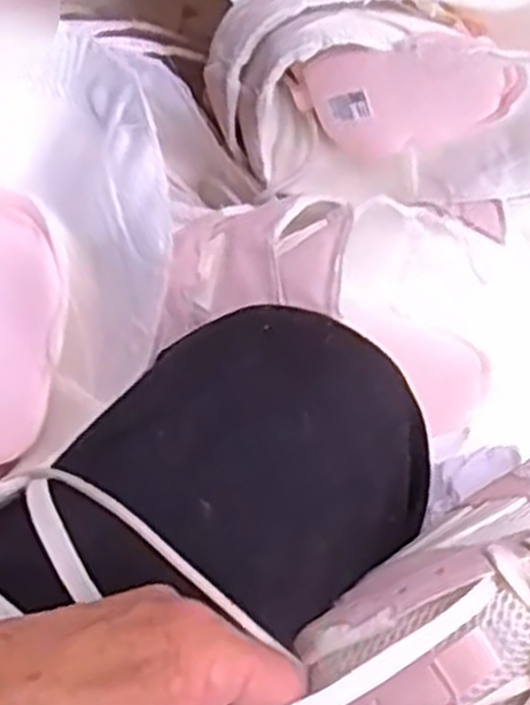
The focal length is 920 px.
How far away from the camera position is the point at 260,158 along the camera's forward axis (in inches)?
22.01

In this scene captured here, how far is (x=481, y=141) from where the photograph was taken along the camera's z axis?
565mm

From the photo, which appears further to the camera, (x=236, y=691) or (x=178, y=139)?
(x=178, y=139)

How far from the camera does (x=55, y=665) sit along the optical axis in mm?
250

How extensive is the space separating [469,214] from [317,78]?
0.130 meters

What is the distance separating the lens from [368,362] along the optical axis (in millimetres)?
354

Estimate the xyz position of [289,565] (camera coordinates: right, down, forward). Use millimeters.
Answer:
(9, 77, 329)

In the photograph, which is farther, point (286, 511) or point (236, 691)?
point (286, 511)

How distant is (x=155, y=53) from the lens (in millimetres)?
610

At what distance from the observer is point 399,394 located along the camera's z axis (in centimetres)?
36.1

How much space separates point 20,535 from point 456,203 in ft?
1.159

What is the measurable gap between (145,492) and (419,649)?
4.38 inches

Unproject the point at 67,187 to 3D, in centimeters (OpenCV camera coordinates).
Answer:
(-8.6, -7.2, 42.4)

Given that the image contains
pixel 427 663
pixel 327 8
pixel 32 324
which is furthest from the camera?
pixel 327 8

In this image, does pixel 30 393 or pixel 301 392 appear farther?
pixel 30 393

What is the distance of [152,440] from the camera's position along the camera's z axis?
33.6 cm

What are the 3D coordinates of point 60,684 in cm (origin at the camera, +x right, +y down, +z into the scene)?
(-5.4, 8.8, 24.6)

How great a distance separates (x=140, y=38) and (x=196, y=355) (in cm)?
31.7

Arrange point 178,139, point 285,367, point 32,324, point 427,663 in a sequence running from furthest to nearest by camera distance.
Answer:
point 178,139 → point 32,324 → point 285,367 → point 427,663

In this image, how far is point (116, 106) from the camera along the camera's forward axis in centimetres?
41.8

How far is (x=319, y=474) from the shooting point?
332 millimetres

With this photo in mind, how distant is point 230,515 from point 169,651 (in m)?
0.071

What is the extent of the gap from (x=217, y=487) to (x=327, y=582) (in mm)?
59
